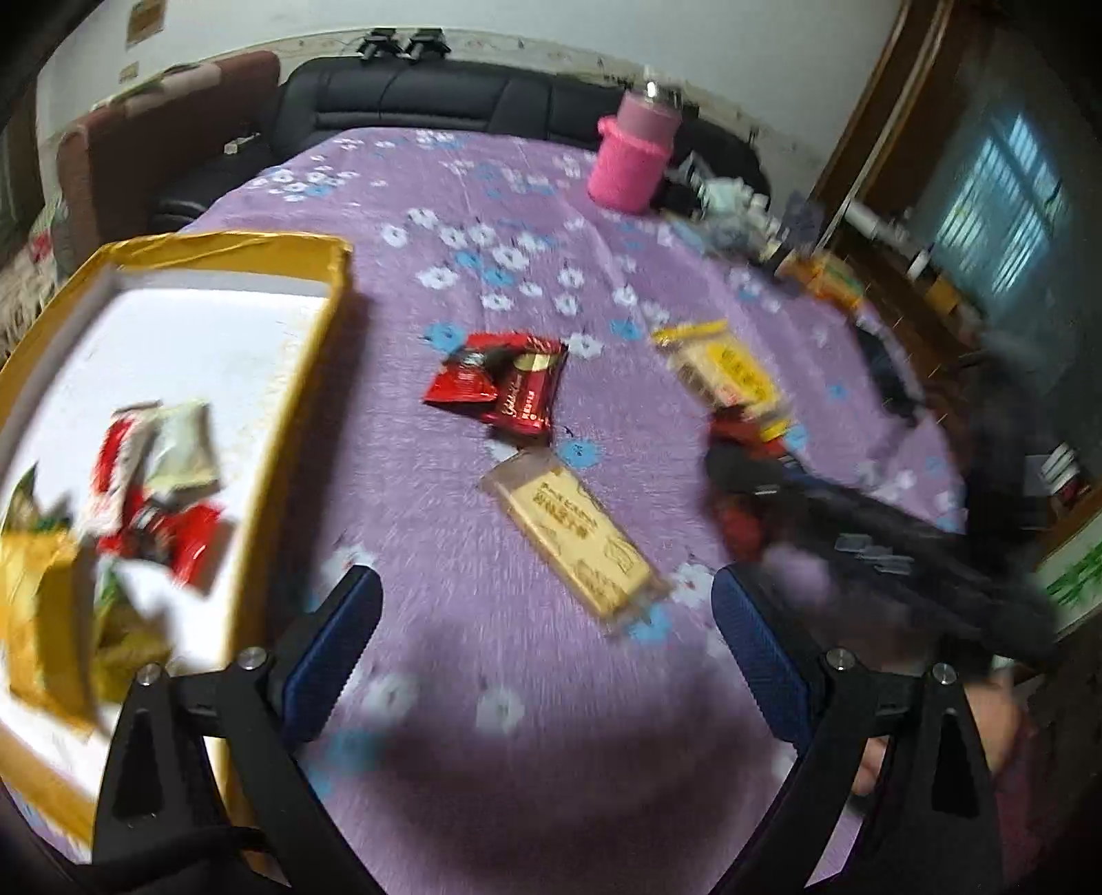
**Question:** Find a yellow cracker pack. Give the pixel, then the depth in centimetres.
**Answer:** 731,379, 25 cm

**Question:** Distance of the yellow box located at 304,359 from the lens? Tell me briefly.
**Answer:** Looks like 15 cm.

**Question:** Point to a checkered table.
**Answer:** This image doesn't seem to have a checkered table in it.

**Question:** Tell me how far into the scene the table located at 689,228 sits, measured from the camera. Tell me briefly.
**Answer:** 44 cm.

